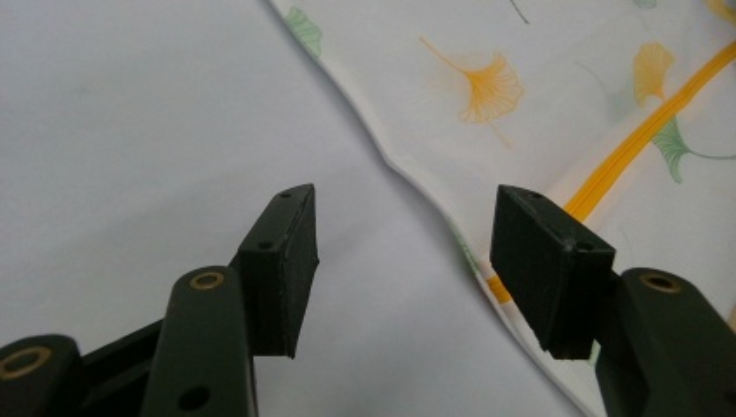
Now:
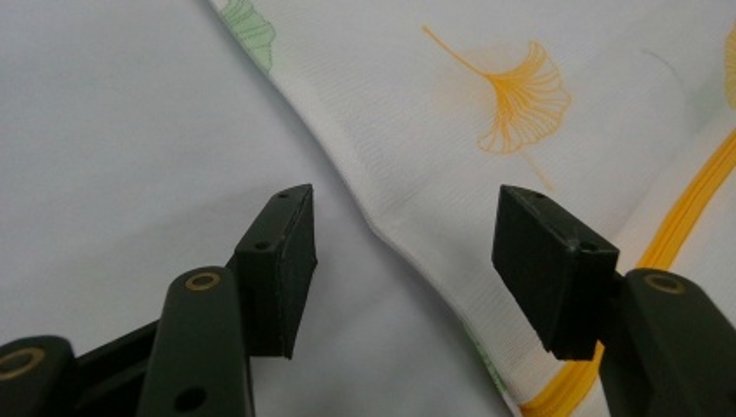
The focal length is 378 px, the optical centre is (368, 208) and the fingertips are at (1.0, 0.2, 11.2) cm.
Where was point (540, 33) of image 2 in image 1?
[503, 48]
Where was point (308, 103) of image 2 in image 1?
[343, 79]
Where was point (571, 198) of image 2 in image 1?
[523, 154]
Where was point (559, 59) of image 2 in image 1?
[516, 66]
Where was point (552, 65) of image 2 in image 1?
[511, 69]
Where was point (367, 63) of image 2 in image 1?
[382, 57]
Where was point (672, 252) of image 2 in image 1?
[595, 200]
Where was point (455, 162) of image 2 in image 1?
[443, 125]
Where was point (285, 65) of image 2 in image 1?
[328, 54]
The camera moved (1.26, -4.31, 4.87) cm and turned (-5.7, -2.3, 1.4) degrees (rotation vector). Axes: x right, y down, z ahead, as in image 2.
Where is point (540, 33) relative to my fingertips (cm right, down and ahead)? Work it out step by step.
Same point in image 1: (503, 48)
Lens distortion: small
Without the rotation = (503, 48) rotated by (5.7, 2.3, -1.4) degrees = (523, -5)
Disparity in y = -5 - 33 = -38 px
Pixels from centre = -5 - 208 = -213 px
Depth = (focal length * move down - pixels from centre * move ahead) / disparity = (378 * (-4.31) - (-213) * 4.87) / (-38) = (-1629.18 - (-1037.31)) / (-38) = -591.87 / (-38) = 15.6 cm
Right of the camera = (x - centre x) * depth / focal length = (540 - 368) * 15.6 / 378 = 7.1 cm
Down from the camera = (y - centre y) * depth / focal length = (33 - 208) * 15.6 / 378 = -7.2 cm
From the fingertips = (right, down, depth) - fingertips = (7.1, -7.2, 15.6) - (1.0, 0.2, 11.2) = (6.1, -7.4, 4.4) cm
Is that point where the fingertips would close? no
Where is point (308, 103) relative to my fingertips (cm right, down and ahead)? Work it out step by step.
Same point in image 1: (343, 79)
Lens distortion: small
Without the rotation = (343, 79) rotated by (5.7, 2.3, -1.4) degrees = (354, 36)
Disparity in y = 36 - 103 = -67 px
Pixels from centre = 36 - 208 = -172 px
Depth = (focal length * move down - pixels from centre * move ahead) / disparity = (378 * (-4.31) - (-172) * 4.87) / (-67) = (-1629.18 - (-837.64)) / (-67) = -791.54 / (-67) = 11.8 cm
Right of the camera = (x - centre x) * depth / focal length = (308 - 368) * 11.8 / 378 = -1.9 cm
Down from the camera = (y - centre y) * depth / focal length = (103 - 208) * 11.8 / 378 = -3.3 cm
From the fingertips = (right, down, depth) - fingertips = (-1.9, -3.3, 11.8) - (1.0, 0.2, 11.2) = (-2.9, -3.5, 0.6) cm
Is that point where the fingertips would close? no
